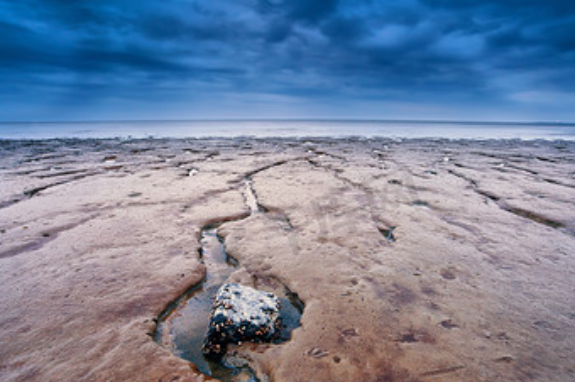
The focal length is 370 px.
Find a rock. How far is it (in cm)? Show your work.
Pixel: (240, 318)
Opposite edges: (203, 342), (278, 300)
Apparent size = √((278 − 203)² + (342 − 300)²) = 86 px
Actual size ≈ 35.0 cm
Depth = focal length × actual size ÷ apparent size = 370 × 35.0 ÷ 86 = 150.6 cm
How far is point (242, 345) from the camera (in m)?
1.49
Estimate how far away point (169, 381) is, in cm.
130.4
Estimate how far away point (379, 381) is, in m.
1.30
